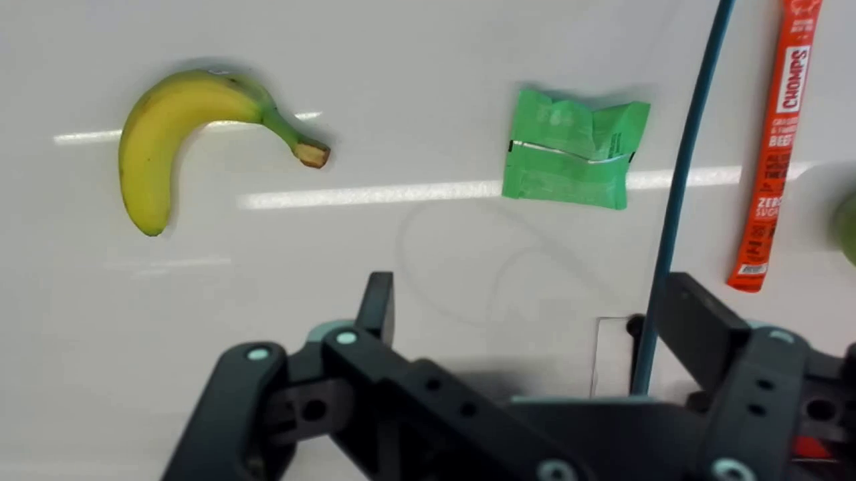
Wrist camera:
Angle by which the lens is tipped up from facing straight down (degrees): 23
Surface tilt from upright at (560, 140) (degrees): 75
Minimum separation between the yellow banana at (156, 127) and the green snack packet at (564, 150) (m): 0.145
